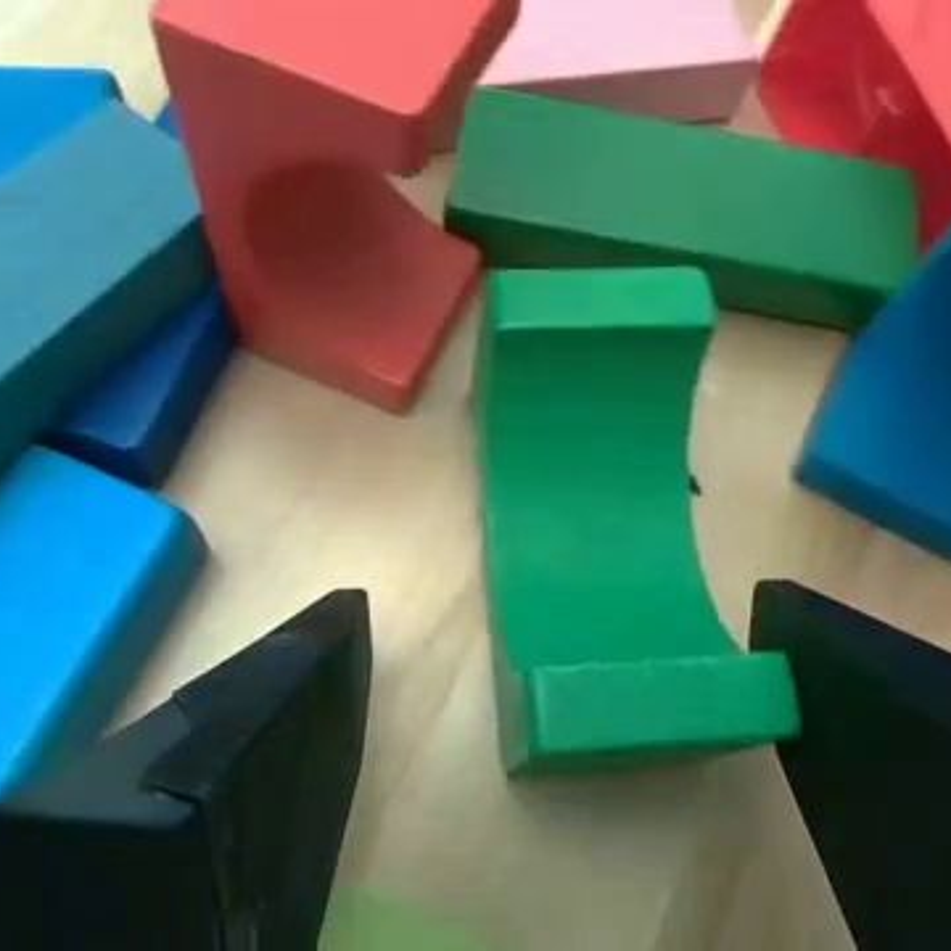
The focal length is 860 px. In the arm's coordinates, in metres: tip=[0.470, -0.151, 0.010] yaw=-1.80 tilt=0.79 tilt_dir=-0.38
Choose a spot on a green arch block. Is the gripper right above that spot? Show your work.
Green arch block: at (611, 529)
Spot straight below the gripper: (550, 634)
Offset right in the image ≈ 0.008 m
Offset up in the image ≈ 0.014 m
Image right, in the arm's axes = (cos(yaw), sin(yaw)) = (cos(-1.80), sin(-1.80)) = (-0.227, -0.974)
Image up, in the arm's axes = (-sin(yaw), cos(yaw)) = (0.974, -0.227)
Move = offset right × image right + offset up × image up = 0.008 × (-0.227, -0.974) + 0.014 × (0.974, -0.227) = (0.012, -0.011) m
Goal = tip + move = (0.470, -0.151) + (0.012, -0.011) = (0.482, -0.162) m
Length of the move = √(0.012² + (-0.011)²) = 0.016 m
Lined up (within 0.02 m)? 0.016 < 0.02, so yes
